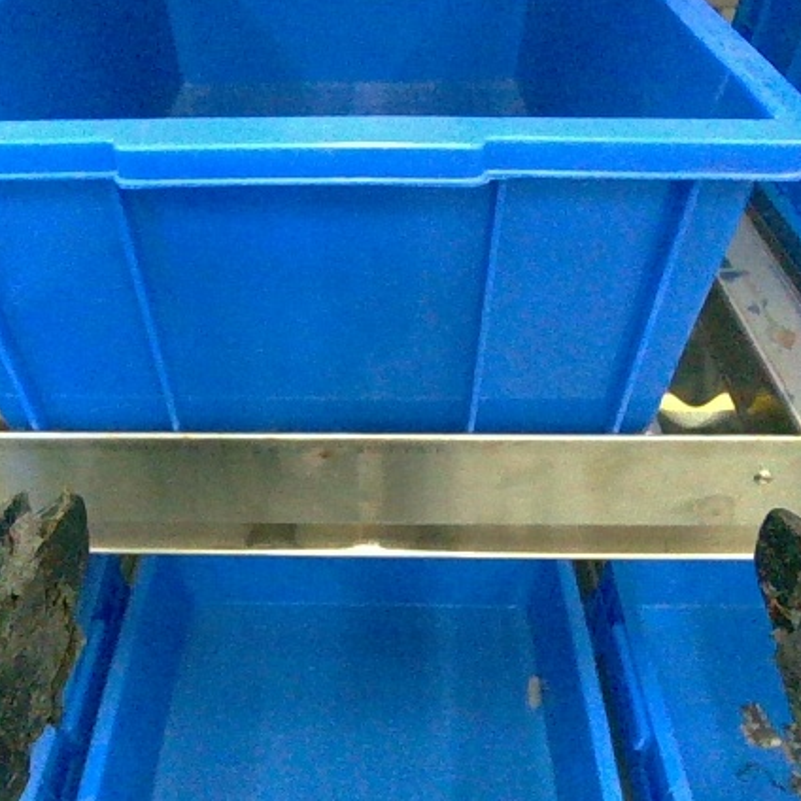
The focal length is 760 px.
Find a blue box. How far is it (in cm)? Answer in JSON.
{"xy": [291, 679], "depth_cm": 81.6}
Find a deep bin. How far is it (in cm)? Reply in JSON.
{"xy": [288, 159], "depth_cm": 24.4}
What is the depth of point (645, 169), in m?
0.247
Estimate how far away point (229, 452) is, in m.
0.311
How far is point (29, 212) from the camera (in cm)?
27.6
